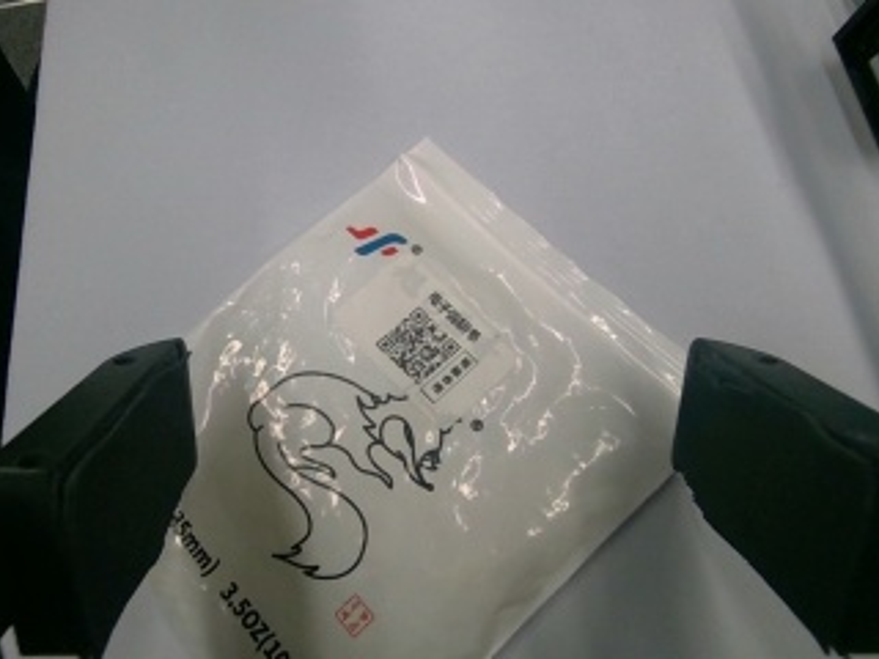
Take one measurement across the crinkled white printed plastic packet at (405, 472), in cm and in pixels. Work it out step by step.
Real size ≈ 7.8 cm
Edge pixels: (228, 302), (540, 603)
Apparent size = √((540 - 228)² + (603 - 302)²) = 434 px
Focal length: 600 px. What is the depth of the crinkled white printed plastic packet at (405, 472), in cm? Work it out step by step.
Depth = focal length · real size / apparent size = 600 · 7.8 / 434 = 10.8 cm
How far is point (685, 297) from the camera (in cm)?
11.2
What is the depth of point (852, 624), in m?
0.055
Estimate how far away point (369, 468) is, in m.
0.102
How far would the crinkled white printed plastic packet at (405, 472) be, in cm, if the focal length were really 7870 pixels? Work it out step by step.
Depth = focal length · real size / apparent size = 7870 · 7.8 / 434 = 141.4 cm
